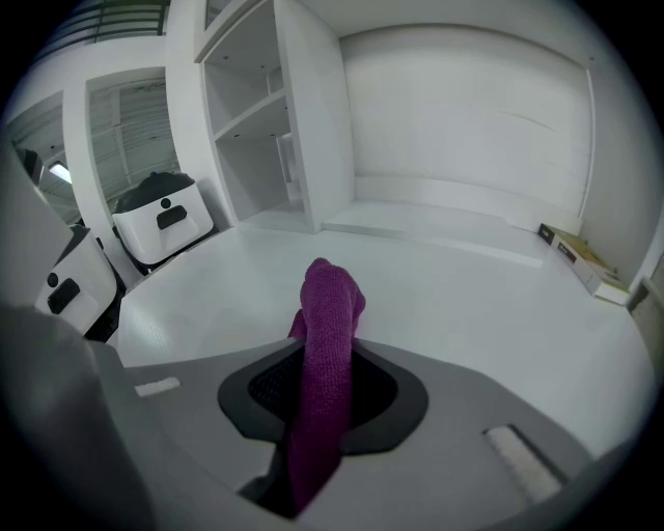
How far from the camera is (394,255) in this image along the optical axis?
0.698 feet

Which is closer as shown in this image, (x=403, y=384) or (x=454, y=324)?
(x=403, y=384)

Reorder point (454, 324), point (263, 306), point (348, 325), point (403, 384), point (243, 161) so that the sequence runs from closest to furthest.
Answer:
point (403, 384)
point (348, 325)
point (454, 324)
point (263, 306)
point (243, 161)

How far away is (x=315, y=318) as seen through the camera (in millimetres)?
87

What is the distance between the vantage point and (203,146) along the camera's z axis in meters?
0.677

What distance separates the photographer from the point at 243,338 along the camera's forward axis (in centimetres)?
12.9

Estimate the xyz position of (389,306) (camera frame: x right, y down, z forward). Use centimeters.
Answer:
(5.8, 4.5, 14.5)

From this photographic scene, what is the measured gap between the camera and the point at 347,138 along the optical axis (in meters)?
0.329

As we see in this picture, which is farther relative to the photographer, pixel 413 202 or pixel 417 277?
pixel 413 202

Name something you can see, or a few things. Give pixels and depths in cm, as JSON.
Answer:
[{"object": "tabletop", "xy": [467, 302], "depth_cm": 13.0}, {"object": "cloth", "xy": [329, 310], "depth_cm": 8.7}]

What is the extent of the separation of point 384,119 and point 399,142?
0.072m

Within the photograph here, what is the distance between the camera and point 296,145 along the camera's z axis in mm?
213

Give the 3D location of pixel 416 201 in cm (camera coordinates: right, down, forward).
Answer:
(22.6, -15.5, 36.8)

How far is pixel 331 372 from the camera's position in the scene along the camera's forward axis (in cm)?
7.0

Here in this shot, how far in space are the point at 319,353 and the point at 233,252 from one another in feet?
0.932

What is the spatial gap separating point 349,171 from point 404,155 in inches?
5.94

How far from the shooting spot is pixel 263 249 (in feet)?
0.905

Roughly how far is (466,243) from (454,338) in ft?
0.546
